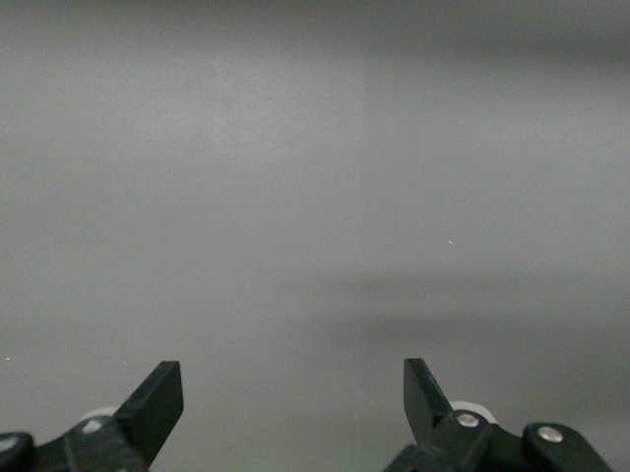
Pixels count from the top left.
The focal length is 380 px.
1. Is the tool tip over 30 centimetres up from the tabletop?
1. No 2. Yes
2
